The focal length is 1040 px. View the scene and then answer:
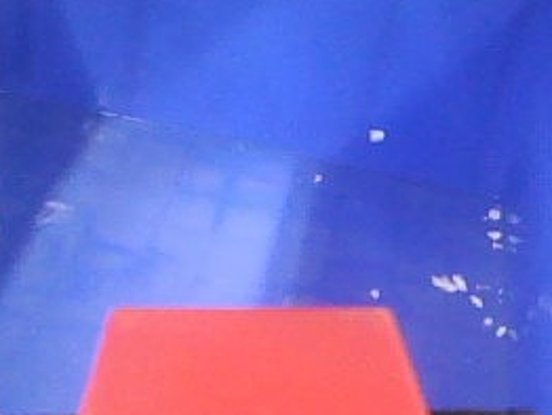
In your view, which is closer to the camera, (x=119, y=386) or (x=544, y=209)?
(x=119, y=386)

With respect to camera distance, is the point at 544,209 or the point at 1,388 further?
the point at 544,209

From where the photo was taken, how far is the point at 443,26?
56.0 cm

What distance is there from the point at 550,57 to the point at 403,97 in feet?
0.275

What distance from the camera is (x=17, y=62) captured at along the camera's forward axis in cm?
61.1

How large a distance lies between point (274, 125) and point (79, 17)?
0.127m

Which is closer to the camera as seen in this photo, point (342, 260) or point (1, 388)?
point (1, 388)

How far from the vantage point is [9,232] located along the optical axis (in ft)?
1.711

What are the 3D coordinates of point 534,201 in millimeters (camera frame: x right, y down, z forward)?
(132, -3, 541)

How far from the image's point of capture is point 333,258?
21.38 inches

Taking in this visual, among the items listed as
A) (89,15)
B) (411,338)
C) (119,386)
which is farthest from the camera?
(89,15)

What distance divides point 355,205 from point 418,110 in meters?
0.064

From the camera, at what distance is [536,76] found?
55.6cm

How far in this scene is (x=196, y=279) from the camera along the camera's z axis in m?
0.514

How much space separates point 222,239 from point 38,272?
0.318 feet

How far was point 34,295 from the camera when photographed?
48.8 cm

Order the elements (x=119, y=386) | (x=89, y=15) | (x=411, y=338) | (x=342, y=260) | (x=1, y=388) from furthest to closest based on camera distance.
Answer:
(x=89, y=15) → (x=342, y=260) → (x=411, y=338) → (x=1, y=388) → (x=119, y=386)

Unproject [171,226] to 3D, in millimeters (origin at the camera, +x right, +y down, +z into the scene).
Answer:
(-55, 10, 545)

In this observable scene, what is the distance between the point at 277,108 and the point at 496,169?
12.9cm

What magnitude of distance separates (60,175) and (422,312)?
207 millimetres

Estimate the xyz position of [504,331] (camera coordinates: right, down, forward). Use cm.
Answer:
(11.2, 6.1, 51.6)

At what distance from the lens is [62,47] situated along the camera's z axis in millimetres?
603

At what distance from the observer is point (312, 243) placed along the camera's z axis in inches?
21.66
